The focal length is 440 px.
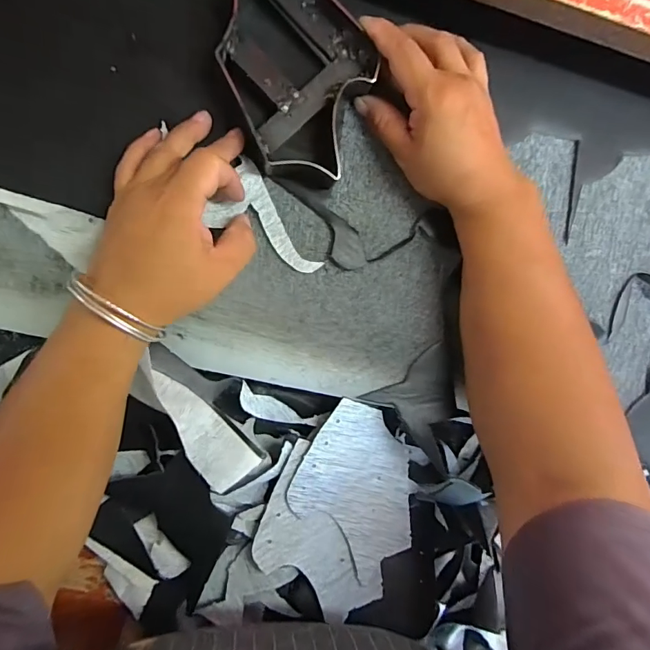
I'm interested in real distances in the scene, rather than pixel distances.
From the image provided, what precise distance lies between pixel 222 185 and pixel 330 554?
28.5 centimetres

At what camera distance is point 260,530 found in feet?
1.10

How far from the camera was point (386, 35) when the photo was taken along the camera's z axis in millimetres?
293

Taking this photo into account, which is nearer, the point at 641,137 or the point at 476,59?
the point at 476,59

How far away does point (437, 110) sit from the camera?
28.9cm

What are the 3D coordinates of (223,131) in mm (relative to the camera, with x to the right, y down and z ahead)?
(-73, -139, 318)

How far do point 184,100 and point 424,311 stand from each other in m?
0.24

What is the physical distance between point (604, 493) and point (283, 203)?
0.29 m

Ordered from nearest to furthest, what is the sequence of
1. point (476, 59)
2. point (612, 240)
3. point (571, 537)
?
point (571, 537)
point (476, 59)
point (612, 240)

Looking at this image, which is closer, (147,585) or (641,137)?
(147,585)

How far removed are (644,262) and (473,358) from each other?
193 millimetres

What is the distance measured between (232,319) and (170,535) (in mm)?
170

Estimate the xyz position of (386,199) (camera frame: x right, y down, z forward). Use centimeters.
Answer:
(4.8, -9.8, 34.7)

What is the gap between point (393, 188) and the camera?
34.8 cm

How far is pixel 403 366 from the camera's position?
355 millimetres

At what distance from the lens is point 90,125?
0.31m

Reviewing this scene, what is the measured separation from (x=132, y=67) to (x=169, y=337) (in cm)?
18.9

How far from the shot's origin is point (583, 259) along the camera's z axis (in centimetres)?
37.5

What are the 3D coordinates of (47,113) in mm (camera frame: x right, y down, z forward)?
(-188, -143, 299)

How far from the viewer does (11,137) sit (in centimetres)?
29.6

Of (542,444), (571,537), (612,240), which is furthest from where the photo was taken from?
(612,240)

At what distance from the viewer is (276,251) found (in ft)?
1.09

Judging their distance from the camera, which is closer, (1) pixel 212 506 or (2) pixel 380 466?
(1) pixel 212 506
